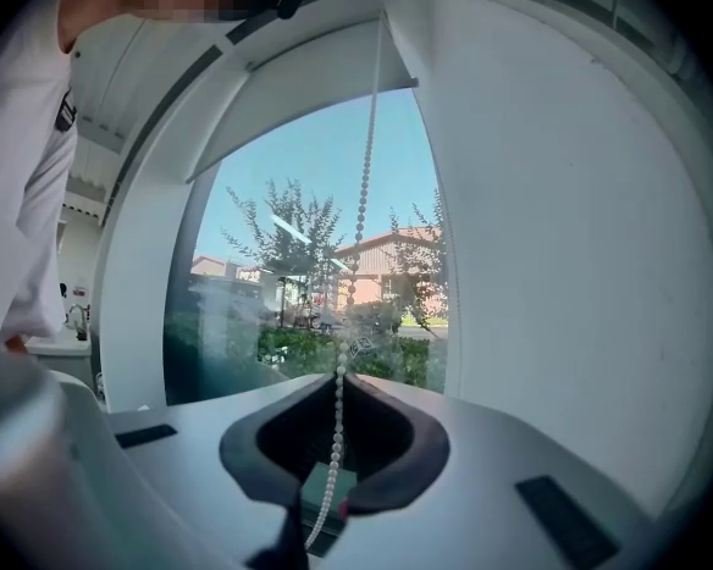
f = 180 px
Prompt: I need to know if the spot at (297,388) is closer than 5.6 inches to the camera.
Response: Yes.

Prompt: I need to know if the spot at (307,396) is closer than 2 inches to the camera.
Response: No.

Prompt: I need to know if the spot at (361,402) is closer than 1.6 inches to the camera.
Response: No.

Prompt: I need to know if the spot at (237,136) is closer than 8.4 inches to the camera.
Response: No.

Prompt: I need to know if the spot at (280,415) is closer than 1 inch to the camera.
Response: No.

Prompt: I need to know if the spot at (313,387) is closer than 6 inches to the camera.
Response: Yes.

